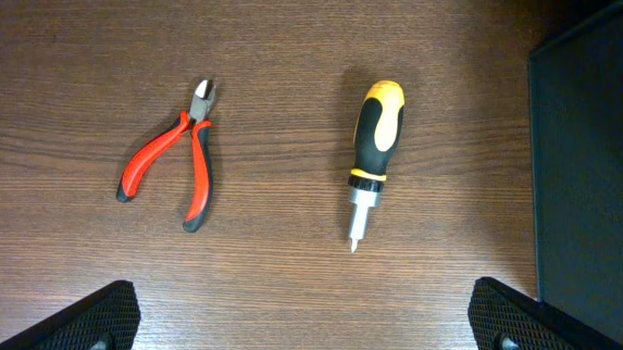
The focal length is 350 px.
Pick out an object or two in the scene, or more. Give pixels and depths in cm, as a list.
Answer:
- yellow-and-black screwdriver (374, 151): 23.2 cm

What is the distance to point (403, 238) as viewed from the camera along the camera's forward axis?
0.852ft

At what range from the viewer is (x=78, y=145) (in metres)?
0.267

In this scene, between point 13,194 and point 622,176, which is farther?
point 13,194

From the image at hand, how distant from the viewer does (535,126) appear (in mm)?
254

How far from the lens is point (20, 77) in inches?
10.54

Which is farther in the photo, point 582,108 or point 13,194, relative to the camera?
point 13,194

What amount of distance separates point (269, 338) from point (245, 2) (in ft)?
0.828

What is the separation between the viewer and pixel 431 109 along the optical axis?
258 millimetres

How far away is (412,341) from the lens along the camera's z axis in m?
0.260

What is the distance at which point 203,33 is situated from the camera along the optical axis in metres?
0.263

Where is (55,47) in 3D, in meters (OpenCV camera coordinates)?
(-0.198, -0.099, 0.267)

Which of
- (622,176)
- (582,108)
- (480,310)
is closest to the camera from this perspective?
(480,310)

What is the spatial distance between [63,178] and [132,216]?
0.203 ft

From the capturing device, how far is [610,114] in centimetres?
19.1

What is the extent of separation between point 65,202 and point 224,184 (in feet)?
0.412

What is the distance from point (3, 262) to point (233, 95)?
223mm

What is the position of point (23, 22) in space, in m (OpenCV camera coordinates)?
(-0.224, -0.119, 0.267)
